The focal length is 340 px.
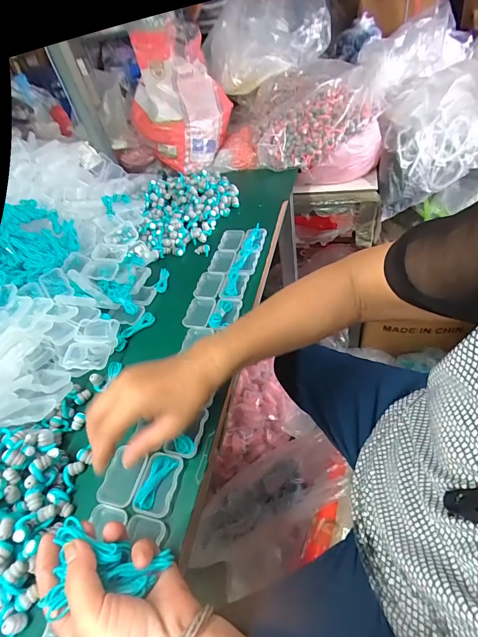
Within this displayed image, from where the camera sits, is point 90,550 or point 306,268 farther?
point 306,268

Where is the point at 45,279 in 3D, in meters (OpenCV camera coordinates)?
(-0.303, -0.061, 0.532)

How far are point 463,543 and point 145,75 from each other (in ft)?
3.180

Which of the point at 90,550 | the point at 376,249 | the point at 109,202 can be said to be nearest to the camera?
the point at 90,550

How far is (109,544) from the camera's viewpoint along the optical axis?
24.9 centimetres

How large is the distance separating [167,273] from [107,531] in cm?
38.8

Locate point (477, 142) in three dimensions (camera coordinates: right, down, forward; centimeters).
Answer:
(51.1, -37.7, 72.9)

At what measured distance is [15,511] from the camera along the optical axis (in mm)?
314

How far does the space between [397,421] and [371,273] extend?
190 mm

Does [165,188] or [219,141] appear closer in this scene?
[165,188]

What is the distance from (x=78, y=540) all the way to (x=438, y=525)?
27.6 cm

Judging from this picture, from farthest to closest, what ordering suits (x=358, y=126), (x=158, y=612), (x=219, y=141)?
1. (x=219, y=141)
2. (x=358, y=126)
3. (x=158, y=612)

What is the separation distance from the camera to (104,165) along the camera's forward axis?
0.827 m

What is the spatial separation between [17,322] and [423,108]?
3.009 feet

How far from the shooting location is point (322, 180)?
81.8 centimetres

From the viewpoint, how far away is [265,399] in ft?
3.411

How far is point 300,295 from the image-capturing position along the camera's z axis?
1.186ft

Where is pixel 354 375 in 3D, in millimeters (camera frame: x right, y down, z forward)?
(181, 90, 534)

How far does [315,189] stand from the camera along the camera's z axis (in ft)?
2.731

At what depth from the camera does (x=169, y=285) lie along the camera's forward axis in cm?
55.1

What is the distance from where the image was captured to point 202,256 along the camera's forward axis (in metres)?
0.590

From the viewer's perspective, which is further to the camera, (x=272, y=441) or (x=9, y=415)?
(x=272, y=441)

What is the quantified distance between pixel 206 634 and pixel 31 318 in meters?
0.413
